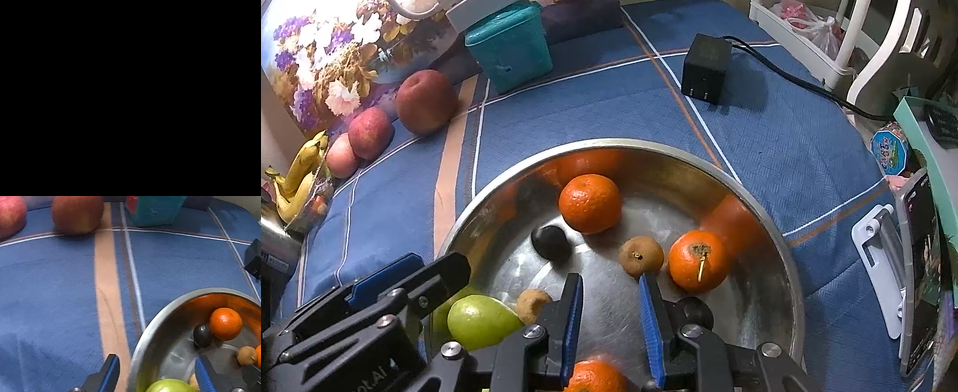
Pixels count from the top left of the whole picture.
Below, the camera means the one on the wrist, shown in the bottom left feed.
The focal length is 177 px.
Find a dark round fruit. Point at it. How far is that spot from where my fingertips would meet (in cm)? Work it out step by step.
Where the fingertips would meet: at (155, 357), depth ≈ 13.1 cm
Dark round fruit: at (202, 336), depth ≈ 18.5 cm
Ahead = object depth - fingertip depth = 18.5 - 13.1 = 5.4 cm
Right of the fingertips ≈ 5.1 cm
Down from the fingertips ≈ -0.7 cm
Distance = √(ahead² + right² + down²) = √(5.4² + 5.1² + (-0.7)²) = 7.5 cm
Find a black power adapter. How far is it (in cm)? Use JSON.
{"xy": [257, 261], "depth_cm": 25.4}
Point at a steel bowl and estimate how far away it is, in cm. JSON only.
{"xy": [150, 327], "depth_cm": 15.7}
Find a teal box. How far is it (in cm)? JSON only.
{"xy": [157, 198], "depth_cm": 21.0}
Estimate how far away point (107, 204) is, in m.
0.27
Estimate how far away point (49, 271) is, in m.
0.18
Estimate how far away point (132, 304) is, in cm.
19.0
